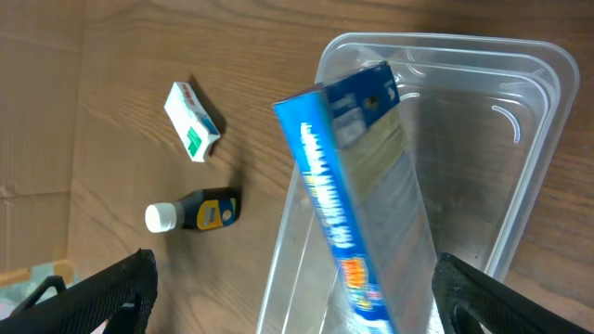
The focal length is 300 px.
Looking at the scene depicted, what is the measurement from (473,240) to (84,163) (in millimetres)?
857

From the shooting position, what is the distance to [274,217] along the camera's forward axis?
36.0 cm

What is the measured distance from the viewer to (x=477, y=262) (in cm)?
23.0

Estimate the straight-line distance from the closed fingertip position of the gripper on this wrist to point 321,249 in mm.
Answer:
232

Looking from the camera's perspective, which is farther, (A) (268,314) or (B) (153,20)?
(B) (153,20)

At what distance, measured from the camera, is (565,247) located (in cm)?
19.8

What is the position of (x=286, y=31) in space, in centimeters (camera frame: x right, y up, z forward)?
(-0.9, 15.4, 34.4)

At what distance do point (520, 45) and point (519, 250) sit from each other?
0.145 m

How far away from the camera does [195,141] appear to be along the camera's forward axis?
406mm

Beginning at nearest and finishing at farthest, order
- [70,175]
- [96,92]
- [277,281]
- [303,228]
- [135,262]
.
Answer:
[135,262] → [303,228] → [277,281] → [96,92] → [70,175]

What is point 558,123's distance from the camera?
0.652 feet

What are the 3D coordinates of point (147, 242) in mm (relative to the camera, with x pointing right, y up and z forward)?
(-274, -143, 558)

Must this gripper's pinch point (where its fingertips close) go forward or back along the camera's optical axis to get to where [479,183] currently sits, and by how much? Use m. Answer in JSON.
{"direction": "forward", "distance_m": 0.133}

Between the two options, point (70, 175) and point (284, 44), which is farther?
point (70, 175)

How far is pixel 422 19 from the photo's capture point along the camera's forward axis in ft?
0.825

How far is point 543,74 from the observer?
0.203 m

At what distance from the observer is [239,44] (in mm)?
392

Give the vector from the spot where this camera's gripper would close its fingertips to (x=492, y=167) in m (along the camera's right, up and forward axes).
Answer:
(0.148, 0.034, 0.128)

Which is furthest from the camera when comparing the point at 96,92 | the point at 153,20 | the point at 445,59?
the point at 96,92

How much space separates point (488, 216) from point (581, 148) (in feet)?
0.231

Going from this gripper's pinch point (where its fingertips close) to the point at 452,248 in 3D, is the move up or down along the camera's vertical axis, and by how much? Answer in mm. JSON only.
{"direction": "down", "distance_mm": 31}

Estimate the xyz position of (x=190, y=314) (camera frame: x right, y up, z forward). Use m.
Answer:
(-0.164, -0.236, 0.472)

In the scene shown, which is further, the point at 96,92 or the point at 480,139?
the point at 96,92

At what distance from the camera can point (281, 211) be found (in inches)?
13.88

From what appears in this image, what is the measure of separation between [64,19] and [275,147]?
0.721 meters

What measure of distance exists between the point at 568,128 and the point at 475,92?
0.061 meters

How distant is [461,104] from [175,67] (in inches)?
16.80
